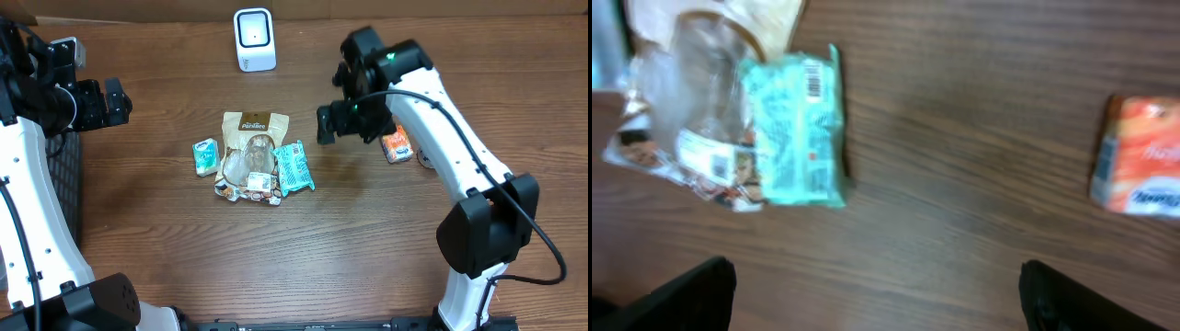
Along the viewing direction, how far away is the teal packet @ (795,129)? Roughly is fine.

It's roughly 9 in from the lens.

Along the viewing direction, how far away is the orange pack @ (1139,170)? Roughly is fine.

It's roughly 7 in from the lens.

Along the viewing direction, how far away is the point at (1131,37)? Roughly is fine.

It's roughly 7 in from the lens.

